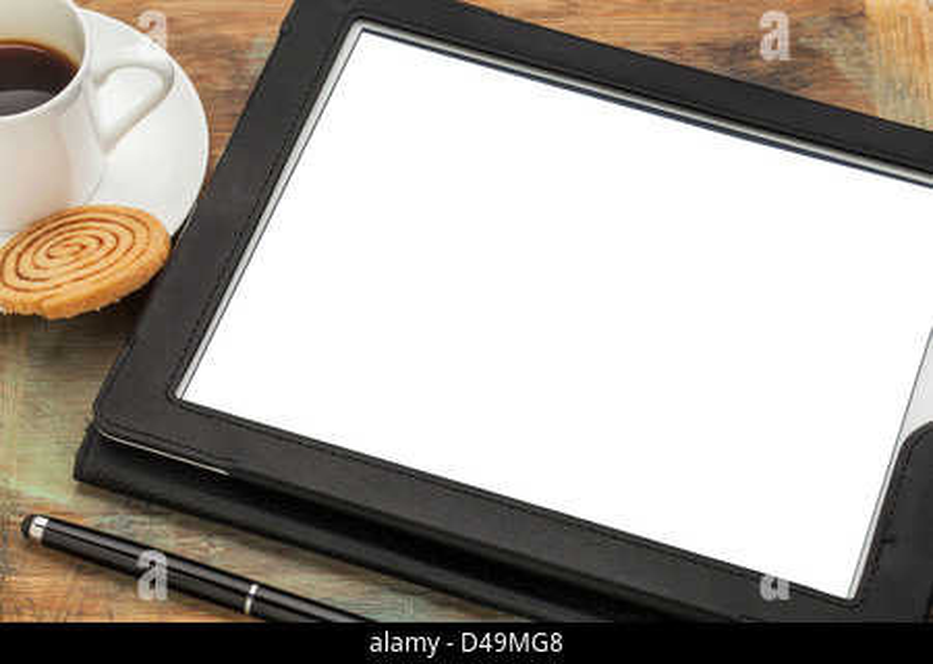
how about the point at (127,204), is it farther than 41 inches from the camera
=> no
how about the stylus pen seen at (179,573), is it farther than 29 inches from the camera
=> no
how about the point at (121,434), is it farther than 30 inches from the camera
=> no
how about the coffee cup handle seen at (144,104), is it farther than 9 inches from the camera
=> yes
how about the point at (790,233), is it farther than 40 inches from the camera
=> no
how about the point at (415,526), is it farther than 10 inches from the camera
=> yes
